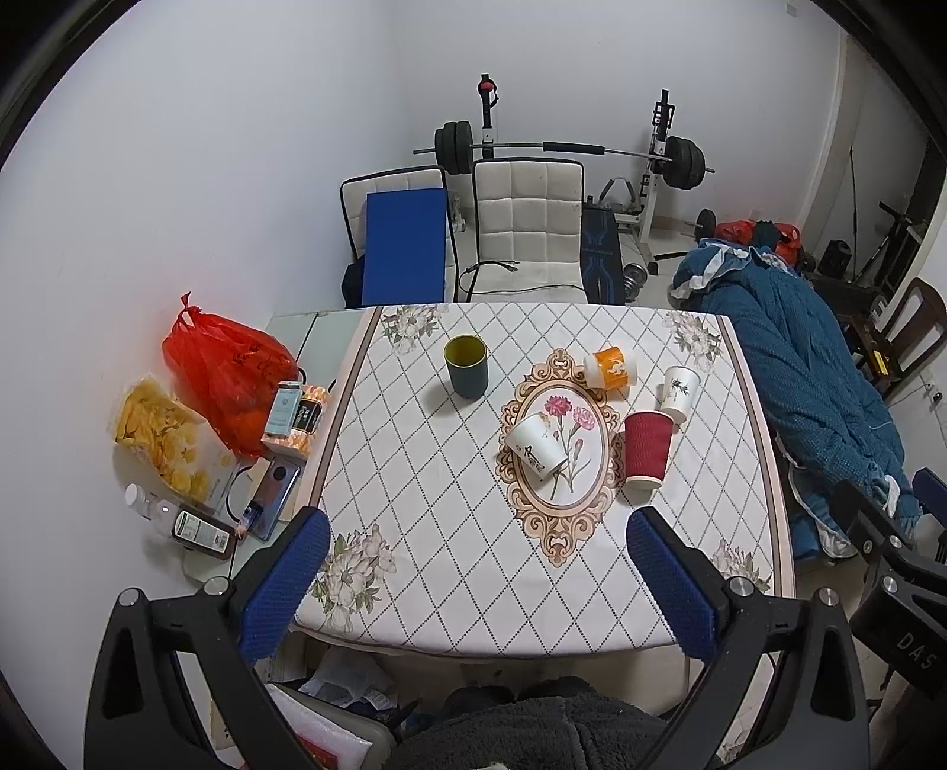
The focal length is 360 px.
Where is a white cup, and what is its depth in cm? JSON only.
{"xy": [531, 439], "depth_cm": 56.0}
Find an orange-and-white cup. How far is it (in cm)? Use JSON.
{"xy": [609, 370], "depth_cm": 61.9}
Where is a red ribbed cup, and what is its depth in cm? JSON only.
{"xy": [649, 431], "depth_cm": 53.3}
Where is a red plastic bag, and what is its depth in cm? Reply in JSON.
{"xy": [231, 365], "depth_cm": 58.3}
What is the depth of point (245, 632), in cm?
6.1
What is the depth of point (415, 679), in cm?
97.7
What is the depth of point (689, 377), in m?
0.591
